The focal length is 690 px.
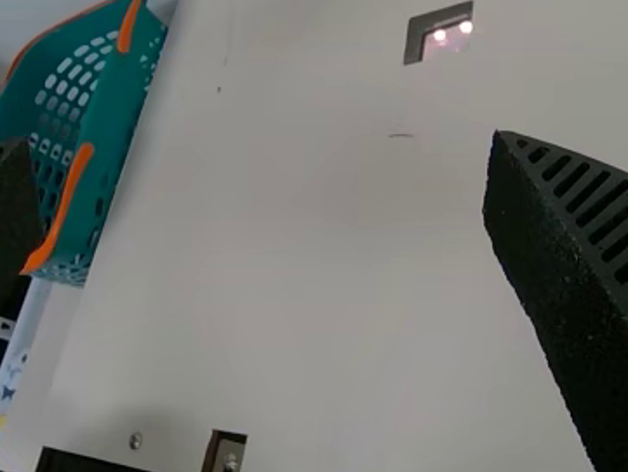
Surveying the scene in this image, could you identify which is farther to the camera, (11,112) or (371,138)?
(11,112)

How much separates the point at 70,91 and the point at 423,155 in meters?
0.66

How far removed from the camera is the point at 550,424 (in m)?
0.41

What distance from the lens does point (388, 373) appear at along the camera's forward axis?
0.48 m

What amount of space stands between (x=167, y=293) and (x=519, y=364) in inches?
13.62

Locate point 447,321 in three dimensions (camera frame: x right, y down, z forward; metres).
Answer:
(0.090, 0.056, 0.468)

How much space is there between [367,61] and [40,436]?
1.573ft

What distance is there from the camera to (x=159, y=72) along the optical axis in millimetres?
812

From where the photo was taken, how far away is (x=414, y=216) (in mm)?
513

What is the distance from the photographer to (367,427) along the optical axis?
47.6cm

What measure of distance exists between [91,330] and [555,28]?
0.52 meters

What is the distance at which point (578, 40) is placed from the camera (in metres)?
0.48

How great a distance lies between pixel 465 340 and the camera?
1.493ft

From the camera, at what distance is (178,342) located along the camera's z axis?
0.62m

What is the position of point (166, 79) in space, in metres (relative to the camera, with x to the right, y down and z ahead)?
(-0.176, -0.187, 0.799)

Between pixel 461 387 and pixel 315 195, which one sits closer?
pixel 461 387

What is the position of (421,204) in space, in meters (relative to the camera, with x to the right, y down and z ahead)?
(0.081, -0.024, 0.514)

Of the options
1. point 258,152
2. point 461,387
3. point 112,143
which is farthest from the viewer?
point 112,143

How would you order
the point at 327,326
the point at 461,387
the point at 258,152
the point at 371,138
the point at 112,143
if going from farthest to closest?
the point at 112,143
the point at 258,152
the point at 371,138
the point at 327,326
the point at 461,387

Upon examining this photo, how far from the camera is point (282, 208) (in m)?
0.60

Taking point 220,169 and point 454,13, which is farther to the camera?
point 220,169

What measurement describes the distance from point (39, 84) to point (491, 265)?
771 millimetres

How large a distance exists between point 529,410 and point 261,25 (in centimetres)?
48.6
